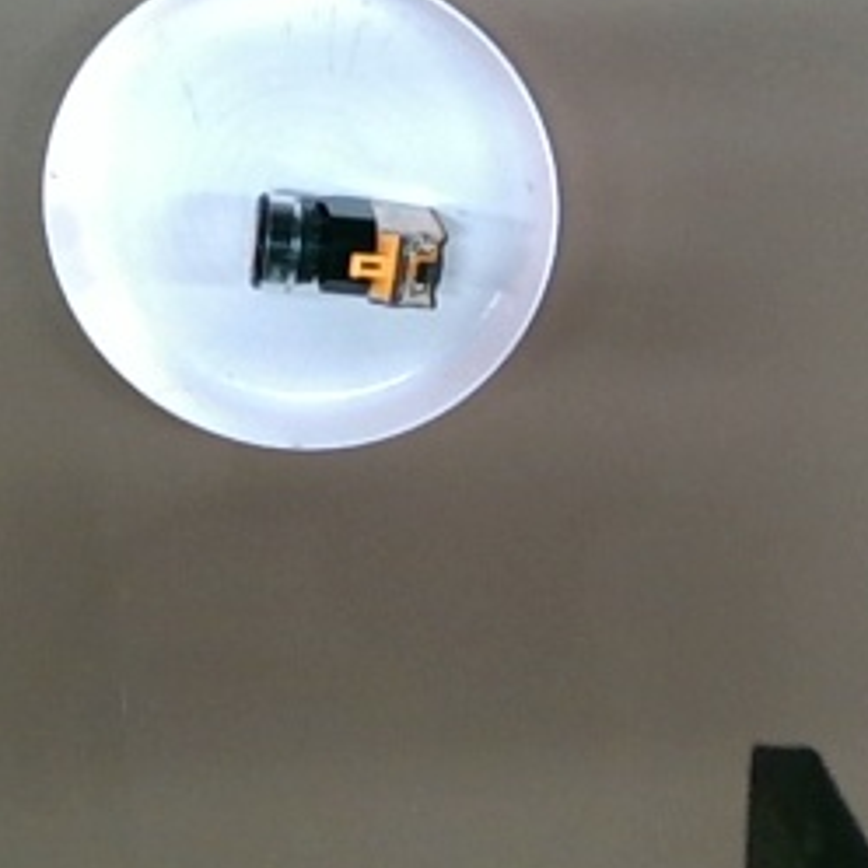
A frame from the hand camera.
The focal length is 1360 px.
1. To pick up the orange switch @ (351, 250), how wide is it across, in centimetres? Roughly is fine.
Close to 4 centimetres.
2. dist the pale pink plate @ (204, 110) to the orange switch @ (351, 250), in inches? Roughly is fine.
About 3 inches.
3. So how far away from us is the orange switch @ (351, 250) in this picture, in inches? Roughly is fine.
Somewhere near 19 inches.
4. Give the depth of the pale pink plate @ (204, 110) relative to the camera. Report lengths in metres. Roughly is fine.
Its depth is about 0.49 metres.
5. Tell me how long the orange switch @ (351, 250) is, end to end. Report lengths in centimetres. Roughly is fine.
close to 7 centimetres
